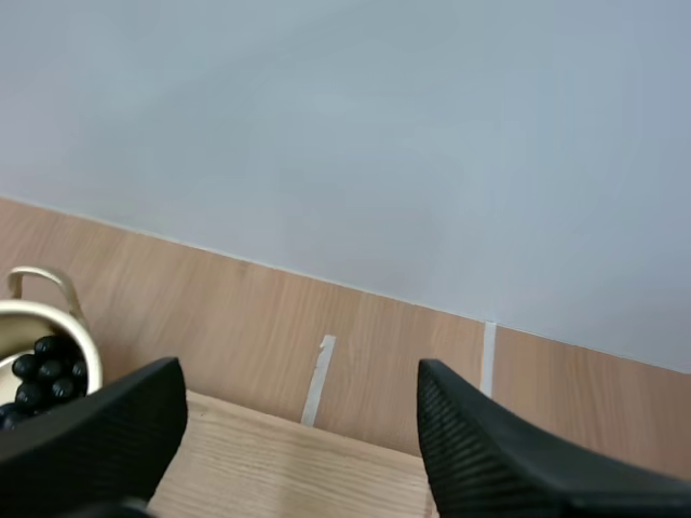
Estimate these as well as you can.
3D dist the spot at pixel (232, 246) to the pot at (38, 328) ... 18 centimeters.
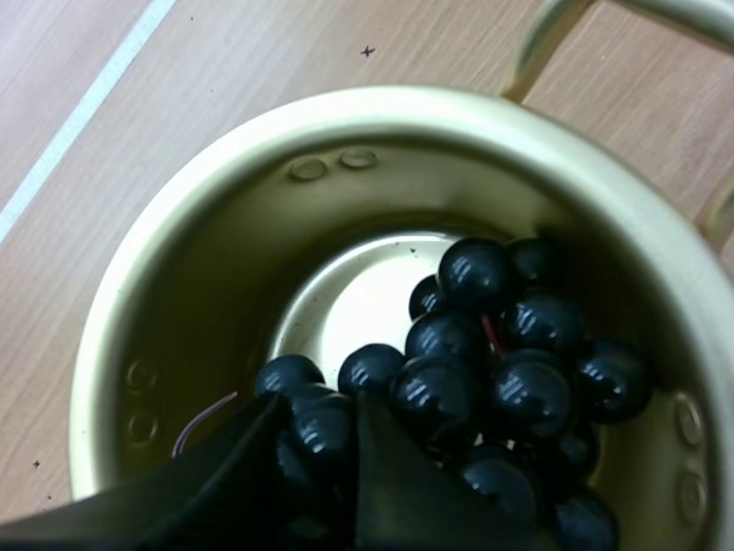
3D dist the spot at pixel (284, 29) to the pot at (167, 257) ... 13 centimeters.
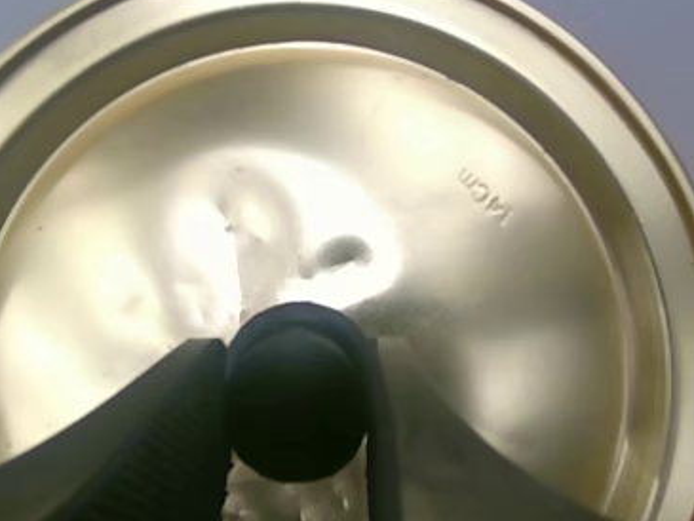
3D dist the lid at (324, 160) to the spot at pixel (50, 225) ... 6 centimeters.
